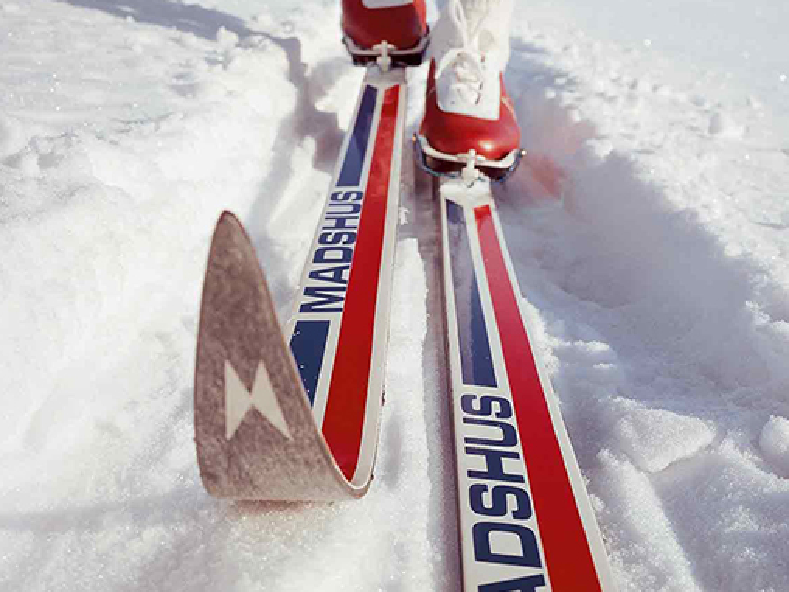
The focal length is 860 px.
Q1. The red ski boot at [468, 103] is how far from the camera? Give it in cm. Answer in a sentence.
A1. The red ski boot at [468, 103] is at a depth of 80.8 cm.

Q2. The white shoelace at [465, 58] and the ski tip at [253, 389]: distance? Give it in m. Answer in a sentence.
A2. The direct distance between the white shoelace at [465, 58] and the ski tip at [253, 389] works out to 0.532 m.

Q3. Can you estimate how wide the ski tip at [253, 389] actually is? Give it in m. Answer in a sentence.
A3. The width across the ski tip at [253, 389] works out to 0.048 m.

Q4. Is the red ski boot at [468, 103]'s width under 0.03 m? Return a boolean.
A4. False

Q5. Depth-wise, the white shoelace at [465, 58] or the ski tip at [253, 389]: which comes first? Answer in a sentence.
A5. Of the ski tip at [253, 389] and the white shoelace at [465, 58], the one nearer the lens is the ski tip.

